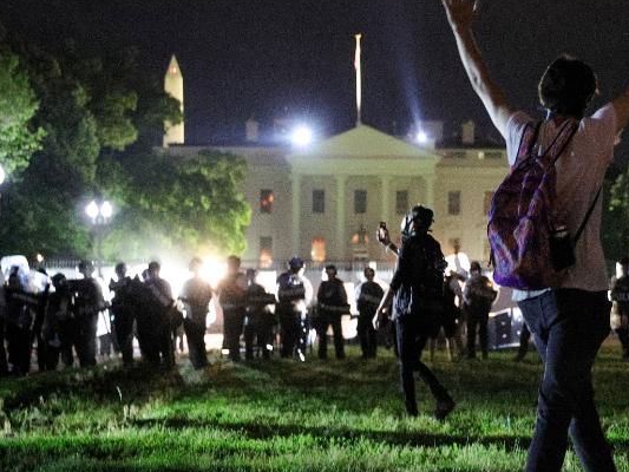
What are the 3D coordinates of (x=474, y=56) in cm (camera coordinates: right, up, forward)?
(67, 75, 513)

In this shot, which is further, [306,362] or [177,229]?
[177,229]

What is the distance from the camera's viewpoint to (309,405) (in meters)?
11.9

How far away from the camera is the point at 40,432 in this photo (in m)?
9.67

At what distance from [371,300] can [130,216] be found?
3968 cm

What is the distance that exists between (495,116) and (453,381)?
10771 mm

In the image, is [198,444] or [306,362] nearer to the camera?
[198,444]

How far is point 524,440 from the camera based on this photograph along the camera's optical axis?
867 cm

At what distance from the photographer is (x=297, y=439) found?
8664 mm

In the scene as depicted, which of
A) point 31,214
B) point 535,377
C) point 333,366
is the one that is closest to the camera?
point 535,377

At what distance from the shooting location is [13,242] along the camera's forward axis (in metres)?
51.7

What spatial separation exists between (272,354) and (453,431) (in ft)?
48.8

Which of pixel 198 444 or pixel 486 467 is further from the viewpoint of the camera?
pixel 198 444

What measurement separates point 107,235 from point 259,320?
1532 inches

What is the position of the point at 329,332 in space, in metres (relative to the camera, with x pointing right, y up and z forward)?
(0.42, -2.61, 33.13)

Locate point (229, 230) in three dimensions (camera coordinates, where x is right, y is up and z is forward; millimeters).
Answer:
(-4652, 291, 66775)

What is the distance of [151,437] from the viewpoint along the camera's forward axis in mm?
8822

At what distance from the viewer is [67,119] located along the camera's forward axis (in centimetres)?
5527

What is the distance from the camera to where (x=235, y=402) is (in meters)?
12.5

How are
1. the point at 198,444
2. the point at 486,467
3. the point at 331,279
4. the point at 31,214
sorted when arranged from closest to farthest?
the point at 486,467
the point at 198,444
the point at 331,279
the point at 31,214

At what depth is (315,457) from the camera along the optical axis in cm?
759

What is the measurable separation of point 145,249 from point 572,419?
57.6 m

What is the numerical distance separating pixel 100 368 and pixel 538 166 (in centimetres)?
1365
